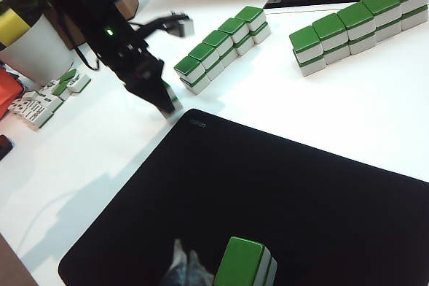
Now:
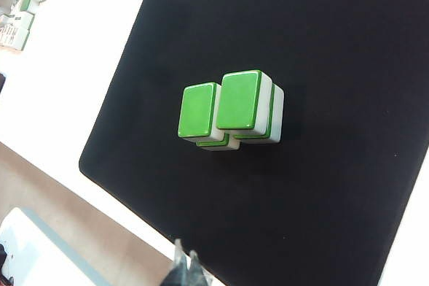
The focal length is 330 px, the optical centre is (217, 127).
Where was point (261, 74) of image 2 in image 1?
[264, 248]
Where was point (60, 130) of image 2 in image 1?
[50, 220]
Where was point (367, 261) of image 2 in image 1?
out of view
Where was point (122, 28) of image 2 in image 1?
[144, 146]
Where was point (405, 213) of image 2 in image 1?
out of view
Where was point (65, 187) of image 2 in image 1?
[35, 284]
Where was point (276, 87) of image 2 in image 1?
[272, 259]
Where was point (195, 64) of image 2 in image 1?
[202, 206]
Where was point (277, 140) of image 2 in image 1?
out of view
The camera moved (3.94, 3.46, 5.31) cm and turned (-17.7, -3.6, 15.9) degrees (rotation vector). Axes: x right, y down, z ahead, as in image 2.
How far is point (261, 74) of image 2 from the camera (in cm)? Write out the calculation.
Same point in image 1: (264, 248)
Lens distortion: small
Without the rotation = (264, 248) rotated by (17.7, 3.6, -15.9) degrees = (299, 124)
Disparity in y = 124 − 74 = 50 px
Pixels from centre = 124 − 127 = -3 px
Depth = (focal length × move down − pixels from centre × move ahead) ÷ disparity = (330 × 3.46 − (-3) × 5.31) ÷ 50 = (1141.8 − (-15.93)) ÷ 50 = 1157.73 ÷ 50 = 23.2 cm
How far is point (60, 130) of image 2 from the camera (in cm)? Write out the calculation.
Same point in image 1: (50, 220)
Lens distortion: small
Without the rotation = (50, 220) rotated by (17.7, 3.6, -15.9) degrees = (99, 152)
Disparity in x = 99 − 60 = 39 px
Pixels from centre = 99 − 217 = -118 px
Depth = (focal length × move right − pixels from centre × move ahead) ÷ disparity = (330 × 3.94 − (-118) × 5.31) ÷ 39 = (1300.2 − (-626.58)) ÷ 39 = 1926.78 ÷ 39 = 49.4 cm
